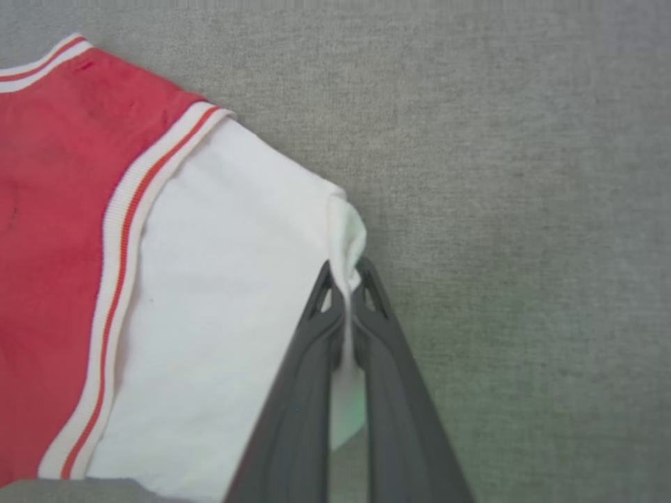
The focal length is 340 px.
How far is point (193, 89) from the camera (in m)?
0.157
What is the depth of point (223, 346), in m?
0.123
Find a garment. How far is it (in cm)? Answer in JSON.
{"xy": [46, 144], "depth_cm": 15.5}
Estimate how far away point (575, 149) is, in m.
0.125
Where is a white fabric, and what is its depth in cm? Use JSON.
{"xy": [251, 219], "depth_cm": 12.9}
